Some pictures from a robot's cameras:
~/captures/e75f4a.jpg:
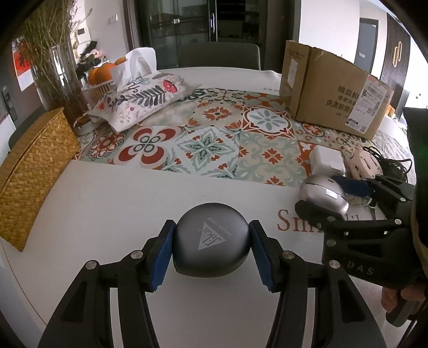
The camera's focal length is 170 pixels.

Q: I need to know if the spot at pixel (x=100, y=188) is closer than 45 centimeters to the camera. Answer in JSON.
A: {"result": true}
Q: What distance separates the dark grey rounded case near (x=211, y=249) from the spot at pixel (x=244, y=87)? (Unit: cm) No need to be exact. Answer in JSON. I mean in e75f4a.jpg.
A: {"result_cm": 43}
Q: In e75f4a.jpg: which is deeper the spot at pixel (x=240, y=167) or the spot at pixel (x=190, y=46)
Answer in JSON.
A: {"result": "spot at pixel (x=190, y=46)"}
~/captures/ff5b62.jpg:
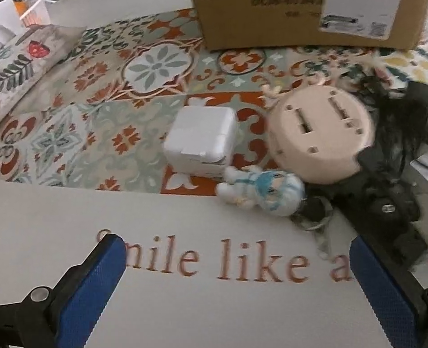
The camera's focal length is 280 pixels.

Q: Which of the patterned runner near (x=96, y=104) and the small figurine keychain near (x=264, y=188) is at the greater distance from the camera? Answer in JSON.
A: {"result": "patterned runner"}
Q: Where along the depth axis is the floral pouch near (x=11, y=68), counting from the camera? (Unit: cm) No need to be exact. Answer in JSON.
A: {"result_cm": 29}
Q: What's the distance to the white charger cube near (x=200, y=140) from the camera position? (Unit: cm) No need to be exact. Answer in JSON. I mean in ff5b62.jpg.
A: {"result_cm": 18}
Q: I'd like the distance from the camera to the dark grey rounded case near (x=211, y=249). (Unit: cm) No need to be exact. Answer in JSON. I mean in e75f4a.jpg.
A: {"result_cm": 10}
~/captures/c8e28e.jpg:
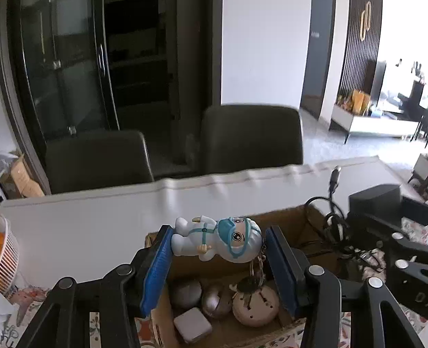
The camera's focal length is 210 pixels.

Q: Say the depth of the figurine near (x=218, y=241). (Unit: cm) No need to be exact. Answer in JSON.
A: {"result_cm": 11}
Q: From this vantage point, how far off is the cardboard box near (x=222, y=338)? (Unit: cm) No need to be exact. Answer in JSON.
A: {"result_cm": 25}
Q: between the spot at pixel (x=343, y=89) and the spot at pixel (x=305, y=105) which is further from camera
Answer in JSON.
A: {"result": "spot at pixel (x=305, y=105)"}
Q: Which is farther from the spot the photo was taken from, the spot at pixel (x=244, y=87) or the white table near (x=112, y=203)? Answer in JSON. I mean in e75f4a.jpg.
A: {"result": "spot at pixel (x=244, y=87)"}
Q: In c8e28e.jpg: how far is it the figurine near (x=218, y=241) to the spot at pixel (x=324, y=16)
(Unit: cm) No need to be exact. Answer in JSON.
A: {"result_cm": 375}
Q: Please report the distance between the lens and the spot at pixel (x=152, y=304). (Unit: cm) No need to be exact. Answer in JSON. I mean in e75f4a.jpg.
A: {"result_cm": 11}
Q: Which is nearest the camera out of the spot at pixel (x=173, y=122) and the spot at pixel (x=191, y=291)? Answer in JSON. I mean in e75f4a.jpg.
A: {"result": "spot at pixel (x=191, y=291)"}
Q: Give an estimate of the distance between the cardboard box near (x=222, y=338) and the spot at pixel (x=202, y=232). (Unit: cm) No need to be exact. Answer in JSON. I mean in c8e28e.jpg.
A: {"result_cm": 26}
